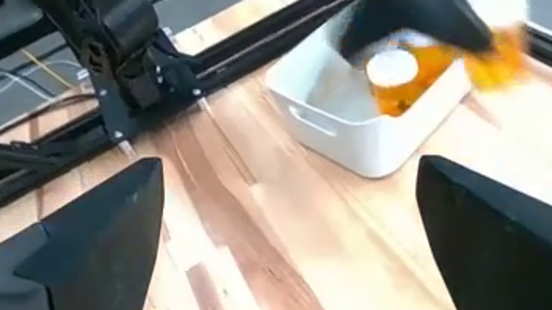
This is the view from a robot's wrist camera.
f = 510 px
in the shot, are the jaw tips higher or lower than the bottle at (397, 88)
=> Lower
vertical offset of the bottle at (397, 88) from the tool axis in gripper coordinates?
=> 10.6 cm down
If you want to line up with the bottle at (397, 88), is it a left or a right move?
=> Right
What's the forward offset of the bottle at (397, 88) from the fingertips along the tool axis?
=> Approx. 34.0 cm
